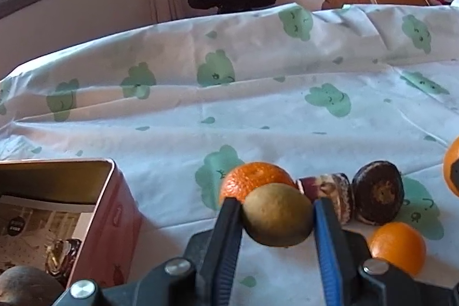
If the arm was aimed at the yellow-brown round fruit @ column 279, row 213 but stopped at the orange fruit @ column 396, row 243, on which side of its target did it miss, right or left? Right.
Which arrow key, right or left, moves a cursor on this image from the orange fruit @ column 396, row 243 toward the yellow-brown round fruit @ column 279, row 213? Left.
